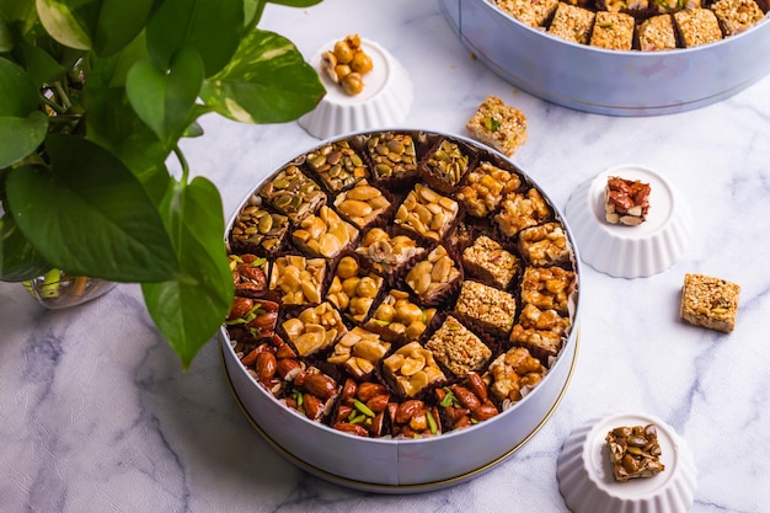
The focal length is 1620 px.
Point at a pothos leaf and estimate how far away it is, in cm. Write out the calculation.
Pixel: (196, 273)
Edge pixels: (186, 367), (201, 177)
Size in pixels = √((201 - 186)² + (367 - 177)²) = 191 px
Actual size ≈ 9.2 cm
Distance from the camera = focal length · actual size / size in pixels = 1620 · 9.2 / 191 = 78.0 cm
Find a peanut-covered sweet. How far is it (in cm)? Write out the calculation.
Pixel: (412, 369)
Edge pixels: (383, 361), (445, 378)
Size in pixels = √((445 - 383)² + (378 - 361)²) = 64 px
Actual size ≈ 4.0 cm
Distance from the camera = focal length · actual size / size in pixels = 1620 · 4.0 / 64 = 101.2 cm
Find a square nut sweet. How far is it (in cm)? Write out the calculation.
Pixel: (498, 126)
Edge pixels: (476, 112), (525, 142)
Size in pixels = √((525 - 476)² + (142 - 112)²) = 57 px
Actual size ≈ 4.0 cm
Distance from the camera = focal length · actual size / size in pixels = 1620 · 4.0 / 57 = 113.7 cm
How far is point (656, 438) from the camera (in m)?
0.991
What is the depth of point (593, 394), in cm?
105.0
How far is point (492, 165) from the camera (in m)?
1.066
